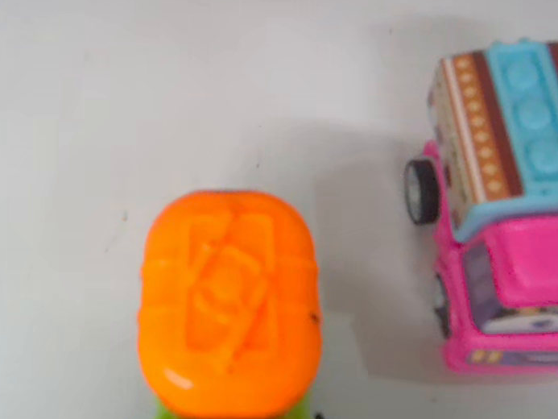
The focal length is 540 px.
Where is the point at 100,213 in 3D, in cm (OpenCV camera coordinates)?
(-4.3, 0.0, 12.7)

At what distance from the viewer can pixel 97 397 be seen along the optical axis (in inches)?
4.36

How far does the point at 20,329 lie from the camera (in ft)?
0.383

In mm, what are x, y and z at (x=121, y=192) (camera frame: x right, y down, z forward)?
(-38, -4, 128)

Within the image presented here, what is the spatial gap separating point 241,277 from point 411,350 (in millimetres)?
53

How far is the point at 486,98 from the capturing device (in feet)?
0.314

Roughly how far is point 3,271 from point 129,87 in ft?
0.174

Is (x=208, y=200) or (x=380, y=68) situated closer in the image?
(x=208, y=200)

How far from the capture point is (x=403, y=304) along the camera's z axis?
4.57 inches

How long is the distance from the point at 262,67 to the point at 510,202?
0.242ft

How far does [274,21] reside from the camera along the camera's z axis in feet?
0.481

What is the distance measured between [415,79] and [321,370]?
0.229 ft

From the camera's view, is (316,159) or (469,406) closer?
(469,406)

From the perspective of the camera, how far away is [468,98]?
0.097 metres

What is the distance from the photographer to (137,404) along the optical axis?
0.362 ft

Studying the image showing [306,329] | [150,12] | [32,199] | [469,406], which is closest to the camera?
[306,329]

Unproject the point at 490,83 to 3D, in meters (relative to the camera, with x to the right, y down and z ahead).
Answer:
(0.036, -0.021, 0.097)

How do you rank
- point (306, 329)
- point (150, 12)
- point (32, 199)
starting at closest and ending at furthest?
point (306, 329) → point (32, 199) → point (150, 12)

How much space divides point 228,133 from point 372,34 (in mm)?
46

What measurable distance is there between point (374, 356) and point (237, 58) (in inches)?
3.03

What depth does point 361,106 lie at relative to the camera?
135mm

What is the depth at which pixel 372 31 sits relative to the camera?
14.3cm

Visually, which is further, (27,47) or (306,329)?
(27,47)
